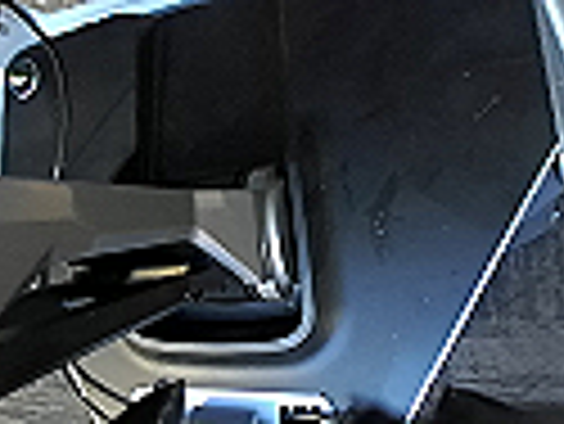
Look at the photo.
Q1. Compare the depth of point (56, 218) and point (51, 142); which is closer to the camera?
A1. Point (56, 218)

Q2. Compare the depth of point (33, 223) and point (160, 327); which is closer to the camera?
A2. Point (33, 223)

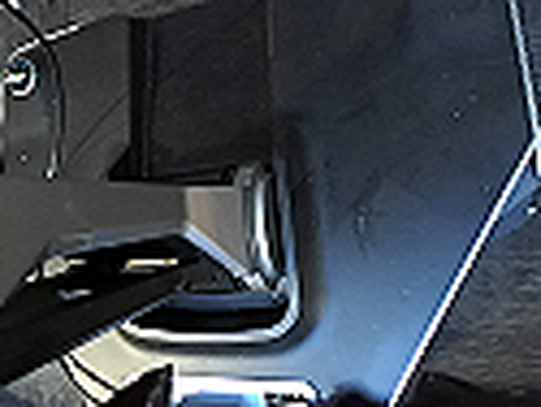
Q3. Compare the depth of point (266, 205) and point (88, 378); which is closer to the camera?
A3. Point (266, 205)

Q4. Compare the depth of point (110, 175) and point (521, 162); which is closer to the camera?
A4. Point (521, 162)

